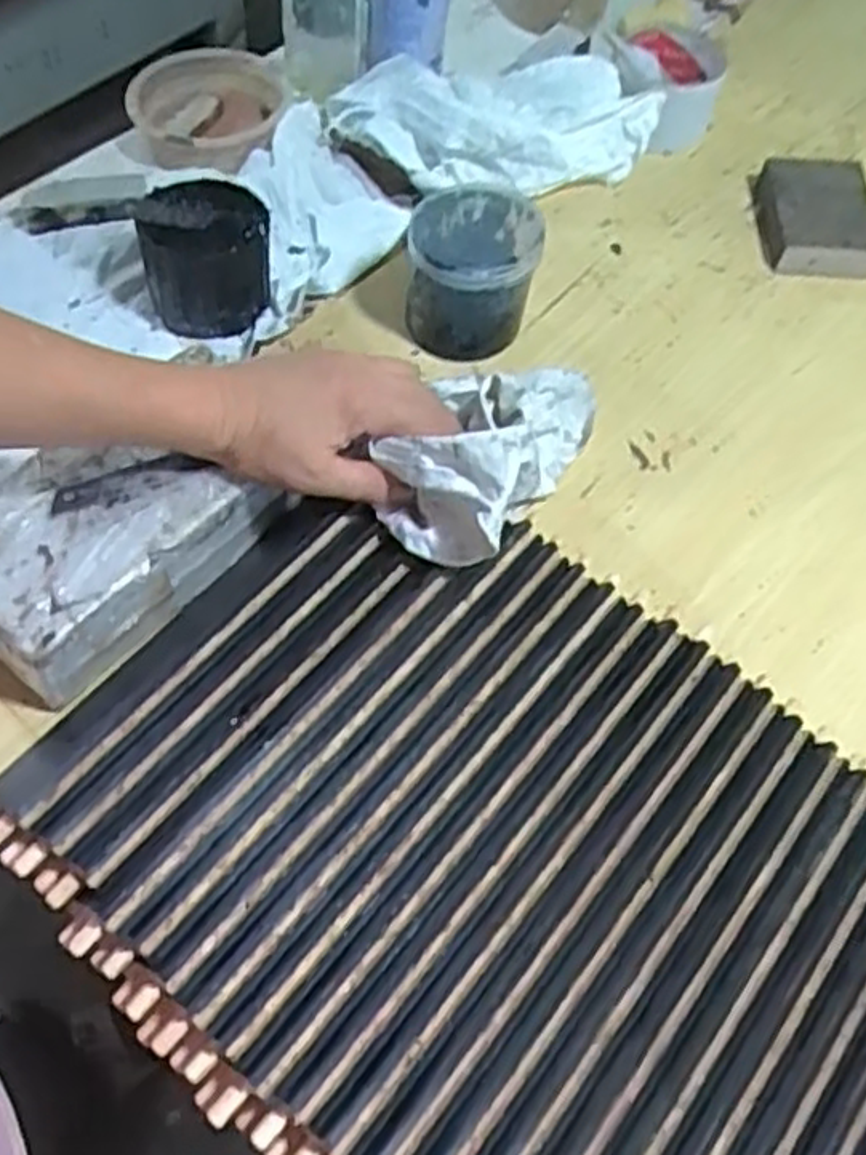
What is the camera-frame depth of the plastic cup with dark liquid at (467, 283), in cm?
65.8
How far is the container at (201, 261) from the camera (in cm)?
69.3
